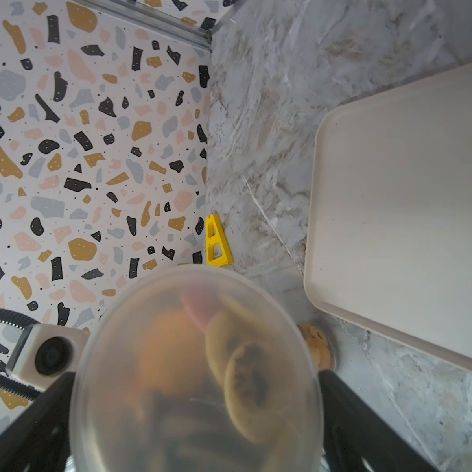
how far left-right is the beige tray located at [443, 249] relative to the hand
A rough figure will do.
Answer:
Right 25 cm
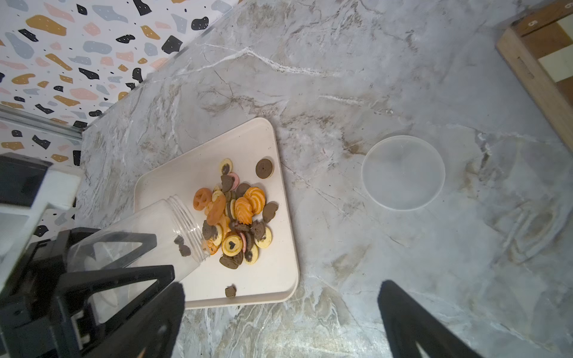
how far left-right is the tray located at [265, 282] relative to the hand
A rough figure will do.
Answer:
Left 3 cm
